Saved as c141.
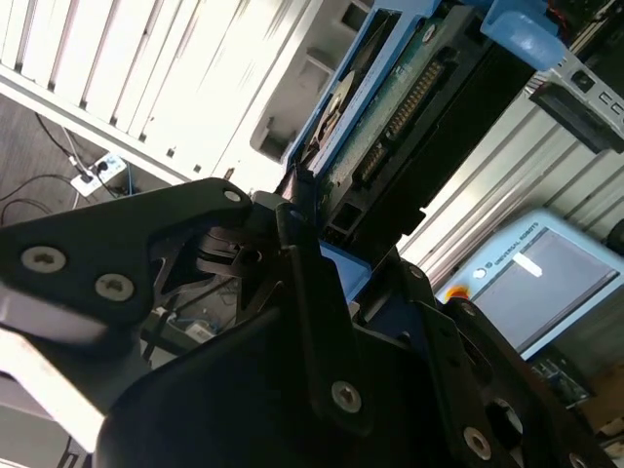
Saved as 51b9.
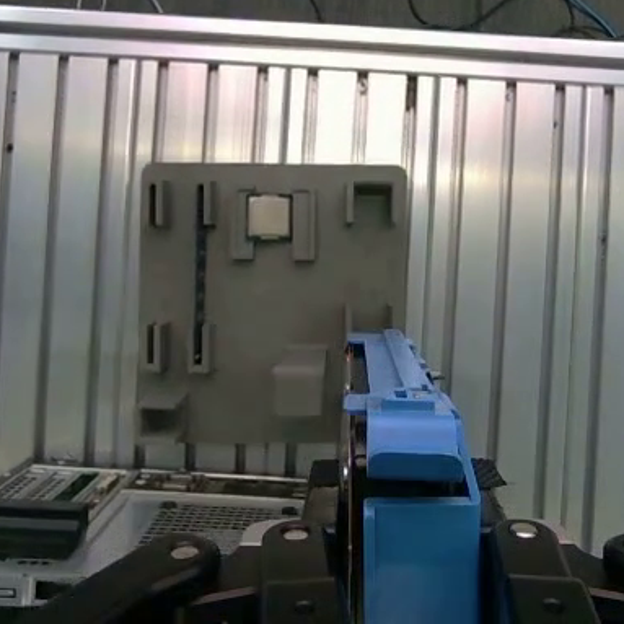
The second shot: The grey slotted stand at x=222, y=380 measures 0.21 m across.
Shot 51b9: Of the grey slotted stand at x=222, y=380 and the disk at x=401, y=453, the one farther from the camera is the grey slotted stand.
